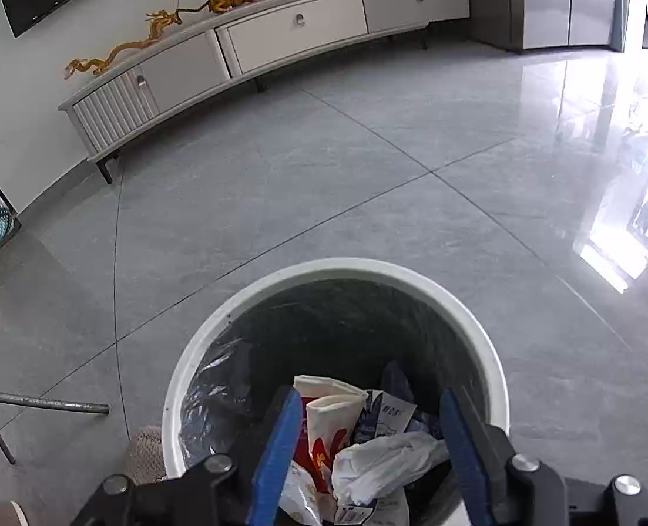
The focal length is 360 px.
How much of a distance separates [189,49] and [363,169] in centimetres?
86.0

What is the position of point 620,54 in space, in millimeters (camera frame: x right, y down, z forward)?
(1684, -1343, 1333)

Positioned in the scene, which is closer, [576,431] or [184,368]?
[184,368]

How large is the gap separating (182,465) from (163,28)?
151.1 centimetres

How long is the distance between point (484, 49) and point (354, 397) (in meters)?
1.73

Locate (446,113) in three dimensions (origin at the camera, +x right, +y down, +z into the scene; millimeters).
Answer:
(346, -450, 958)

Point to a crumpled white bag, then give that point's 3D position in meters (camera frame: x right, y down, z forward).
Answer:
[386, 463], at (0.045, 0.152, 0.240)

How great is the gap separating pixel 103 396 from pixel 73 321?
0.967 ft

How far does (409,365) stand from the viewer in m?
0.32

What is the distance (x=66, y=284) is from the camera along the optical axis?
34.67 inches

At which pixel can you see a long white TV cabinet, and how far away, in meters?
(271,39), 1.193 meters

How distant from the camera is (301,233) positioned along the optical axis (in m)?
0.73

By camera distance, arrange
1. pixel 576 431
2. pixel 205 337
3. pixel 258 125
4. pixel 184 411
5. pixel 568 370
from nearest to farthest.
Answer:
pixel 184 411, pixel 205 337, pixel 576 431, pixel 568 370, pixel 258 125

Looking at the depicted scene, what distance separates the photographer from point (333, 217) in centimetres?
74.2

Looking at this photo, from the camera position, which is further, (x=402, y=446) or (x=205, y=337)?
(x=205, y=337)

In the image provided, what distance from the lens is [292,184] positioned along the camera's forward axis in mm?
861

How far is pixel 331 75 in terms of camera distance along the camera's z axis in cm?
136.8

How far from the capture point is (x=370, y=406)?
0.904 feet

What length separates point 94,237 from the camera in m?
1.00
